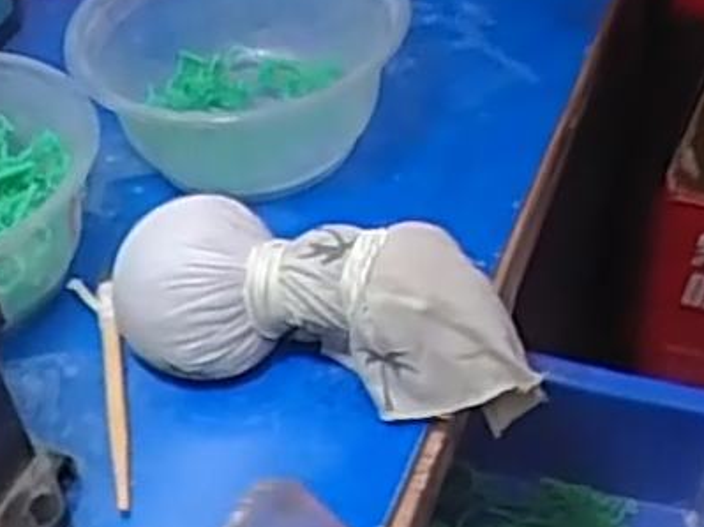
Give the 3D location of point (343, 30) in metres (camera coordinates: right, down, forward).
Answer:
(-0.004, -0.102, 0.518)

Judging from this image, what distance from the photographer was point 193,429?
15.83 inches

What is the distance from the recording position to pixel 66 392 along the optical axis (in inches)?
16.54

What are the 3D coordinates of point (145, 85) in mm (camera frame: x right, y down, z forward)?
(-89, -77, 508)

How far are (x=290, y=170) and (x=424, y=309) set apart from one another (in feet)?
0.384

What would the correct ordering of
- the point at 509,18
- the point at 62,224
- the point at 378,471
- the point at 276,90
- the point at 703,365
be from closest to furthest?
1. the point at 378,471
2. the point at 62,224
3. the point at 276,90
4. the point at 509,18
5. the point at 703,365

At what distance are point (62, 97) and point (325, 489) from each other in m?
0.191

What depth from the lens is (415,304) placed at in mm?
384

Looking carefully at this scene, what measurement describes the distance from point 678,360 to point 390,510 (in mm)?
351

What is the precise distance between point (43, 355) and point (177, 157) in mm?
96

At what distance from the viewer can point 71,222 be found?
0.431m

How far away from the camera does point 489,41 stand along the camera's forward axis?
555 millimetres

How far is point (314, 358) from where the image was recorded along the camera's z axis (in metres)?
0.417

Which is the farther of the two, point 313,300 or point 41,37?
point 41,37

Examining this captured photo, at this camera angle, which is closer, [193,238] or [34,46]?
[193,238]

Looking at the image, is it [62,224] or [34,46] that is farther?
[34,46]

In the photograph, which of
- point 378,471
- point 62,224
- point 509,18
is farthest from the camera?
point 509,18

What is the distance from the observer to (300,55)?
53.3 cm

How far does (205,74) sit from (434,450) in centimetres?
22.0

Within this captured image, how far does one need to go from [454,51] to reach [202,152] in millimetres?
144

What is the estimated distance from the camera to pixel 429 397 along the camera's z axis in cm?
38.9

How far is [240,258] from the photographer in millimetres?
399

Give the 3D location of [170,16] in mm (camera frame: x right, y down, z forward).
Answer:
(-80, -108, 518)
